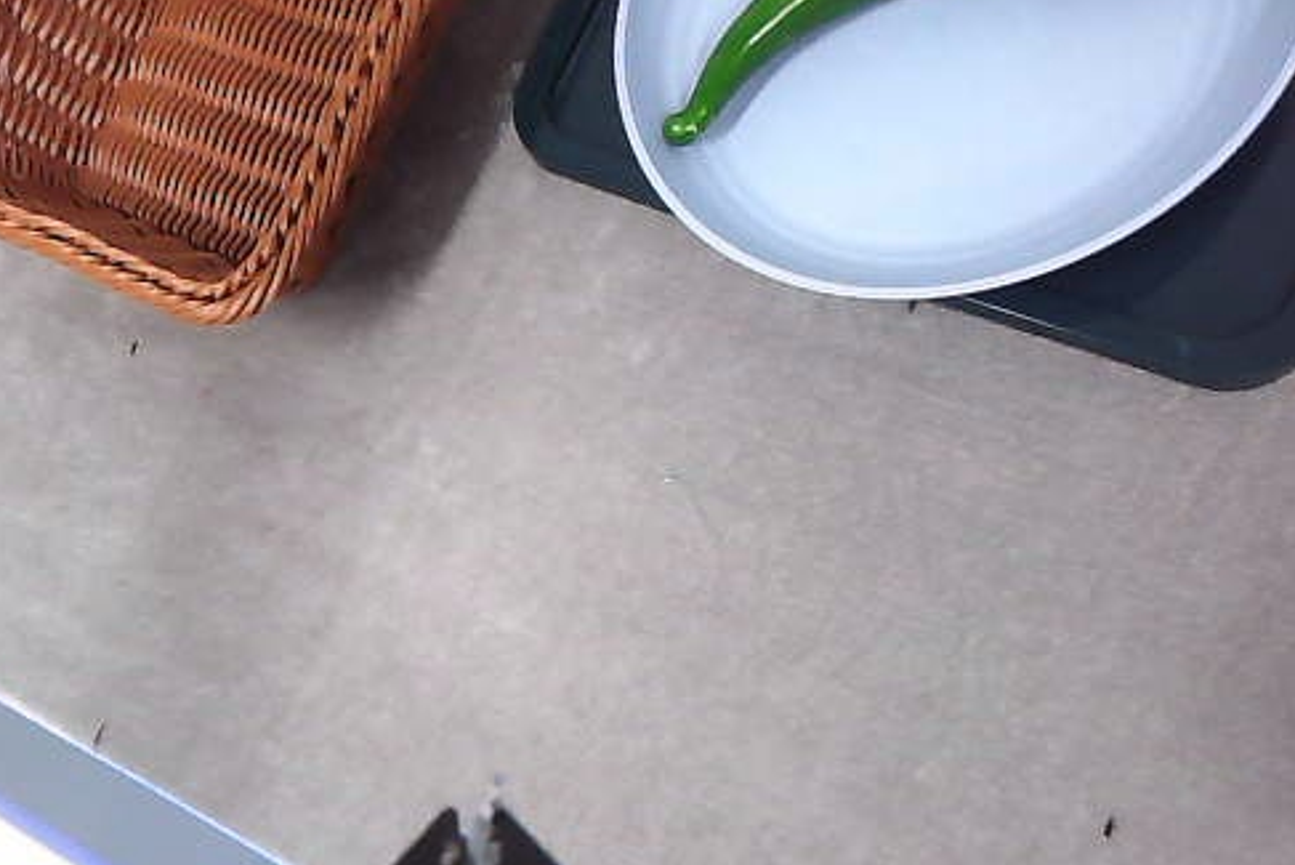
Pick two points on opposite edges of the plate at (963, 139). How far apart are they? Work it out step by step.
Real span ≈ 17.5 cm
Edges: (628, 135), (1248, 135)
Apparent span = 1248 − 628 = 620 px
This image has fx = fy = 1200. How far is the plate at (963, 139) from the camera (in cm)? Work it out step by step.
Depth = focal length × real span / apparent span = 1200 × 17.5 / 620 = 33.9 cm
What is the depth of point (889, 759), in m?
0.356
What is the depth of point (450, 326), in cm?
43.9
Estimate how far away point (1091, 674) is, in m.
0.340
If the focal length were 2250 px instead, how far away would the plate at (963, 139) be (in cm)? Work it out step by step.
Depth = focal length × real span / apparent span = 2250 × 17.5 / 620 = 63.5 cm
